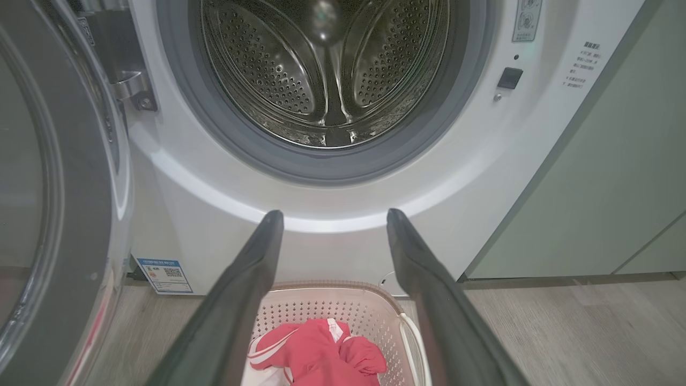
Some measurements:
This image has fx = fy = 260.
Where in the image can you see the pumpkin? I'd need a view that shows the pumpkin, and this one doesn't.
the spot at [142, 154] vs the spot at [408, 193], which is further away the spot at [408, 193]
